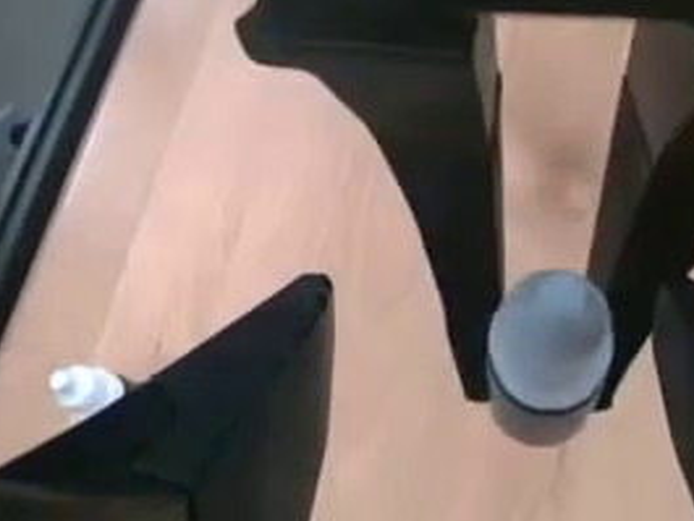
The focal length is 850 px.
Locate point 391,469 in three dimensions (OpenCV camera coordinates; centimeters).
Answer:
(1.5, 6.9, 28.8)

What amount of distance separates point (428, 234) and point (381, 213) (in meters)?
0.202

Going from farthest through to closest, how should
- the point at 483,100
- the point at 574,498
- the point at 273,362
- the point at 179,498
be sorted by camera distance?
the point at 574,498 > the point at 483,100 > the point at 273,362 > the point at 179,498

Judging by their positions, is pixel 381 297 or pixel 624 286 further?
pixel 381 297

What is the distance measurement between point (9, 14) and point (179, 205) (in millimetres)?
1661

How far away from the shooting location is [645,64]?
11.8 cm

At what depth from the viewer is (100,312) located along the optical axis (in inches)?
13.92

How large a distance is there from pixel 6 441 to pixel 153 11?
0.205 m

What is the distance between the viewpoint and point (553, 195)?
1.003 ft

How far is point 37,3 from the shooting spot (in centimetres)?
179.3

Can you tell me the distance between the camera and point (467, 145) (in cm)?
11.4

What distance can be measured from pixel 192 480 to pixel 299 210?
10.98 inches

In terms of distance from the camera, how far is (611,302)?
128 mm

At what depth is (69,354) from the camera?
35.0 cm

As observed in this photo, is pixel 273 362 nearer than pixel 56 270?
Yes

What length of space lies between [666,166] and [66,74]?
35.9 cm

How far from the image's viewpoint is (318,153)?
348 millimetres

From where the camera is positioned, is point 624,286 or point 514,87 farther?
point 514,87

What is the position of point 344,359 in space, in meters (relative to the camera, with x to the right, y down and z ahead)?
(0.000, 0.035, 0.309)

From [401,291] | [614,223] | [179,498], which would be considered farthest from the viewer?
[401,291]

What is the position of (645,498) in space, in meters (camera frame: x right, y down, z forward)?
(0.090, 0.072, 0.257)

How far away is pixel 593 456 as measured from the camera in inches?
10.52

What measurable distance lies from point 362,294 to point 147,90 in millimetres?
154
